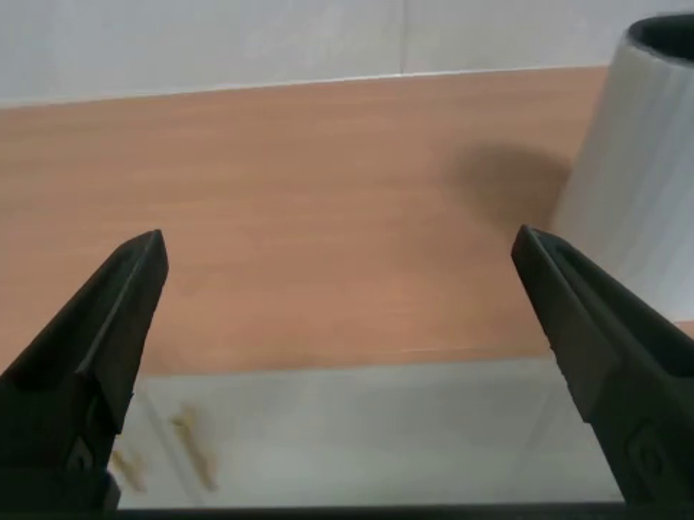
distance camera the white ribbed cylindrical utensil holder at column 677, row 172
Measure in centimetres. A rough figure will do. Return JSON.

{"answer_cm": 34}

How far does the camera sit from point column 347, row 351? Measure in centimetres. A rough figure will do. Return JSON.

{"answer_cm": 38}

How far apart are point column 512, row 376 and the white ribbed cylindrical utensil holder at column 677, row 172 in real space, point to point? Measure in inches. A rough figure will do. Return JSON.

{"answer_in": 8}

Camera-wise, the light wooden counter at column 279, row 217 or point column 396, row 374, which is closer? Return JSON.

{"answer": "point column 396, row 374"}

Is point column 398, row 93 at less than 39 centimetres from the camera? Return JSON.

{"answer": false}

